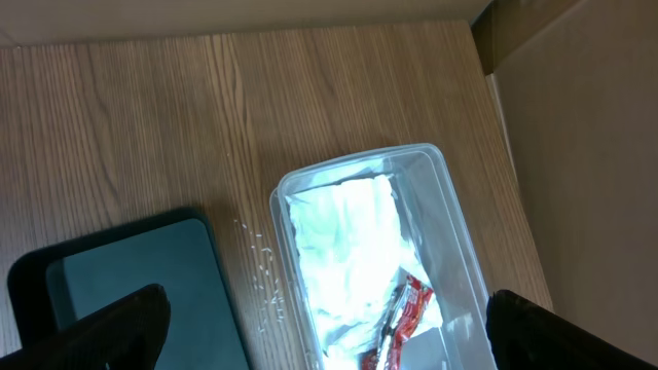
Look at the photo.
If the arm reached for the image centre instead of the tub at x=451, y=215, which way would it need to shift to reach the tub at x=451, y=215, left or right?
Right

If I push the tub at x=451, y=215 from its left side, will it move toward the centre or away from the centre of the photo?
Away from the centre

